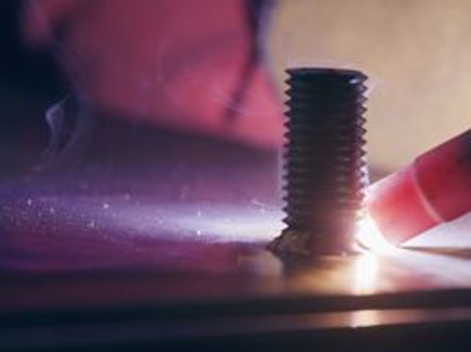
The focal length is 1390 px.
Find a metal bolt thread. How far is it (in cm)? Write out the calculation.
Location: (323, 161)
Edge pixels: (318, 253), (329, 69)
Apparent span = √((329 − 318)² + (253 − 69)²) = 184 px
True span ≈ 3.9 cm
Depth = focal length × true span ÷ apparent span = 1390 × 3.9 ÷ 184 = 29.5 cm
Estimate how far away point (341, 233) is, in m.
0.296
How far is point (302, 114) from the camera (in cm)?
29.4
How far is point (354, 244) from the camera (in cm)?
29.9
